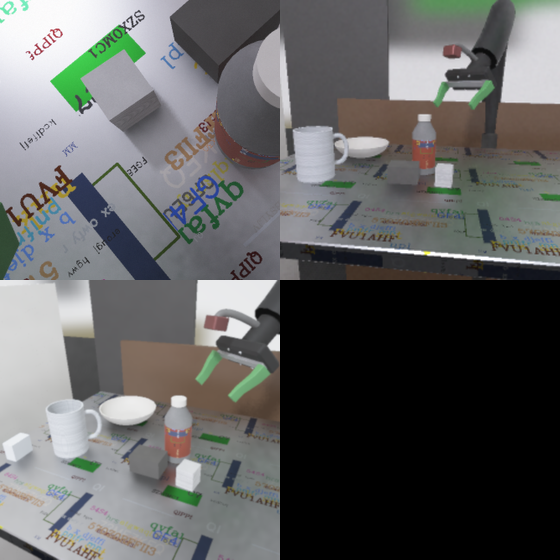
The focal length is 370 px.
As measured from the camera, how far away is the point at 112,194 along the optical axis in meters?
0.275

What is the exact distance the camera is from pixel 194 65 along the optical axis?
0.914ft

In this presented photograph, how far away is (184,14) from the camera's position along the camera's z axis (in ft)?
0.807

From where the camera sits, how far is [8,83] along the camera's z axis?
0.993ft

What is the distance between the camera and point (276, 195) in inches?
9.98

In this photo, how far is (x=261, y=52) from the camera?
13.1 cm

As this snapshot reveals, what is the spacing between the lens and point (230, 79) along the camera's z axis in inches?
6.51

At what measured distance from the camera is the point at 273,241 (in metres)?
0.249
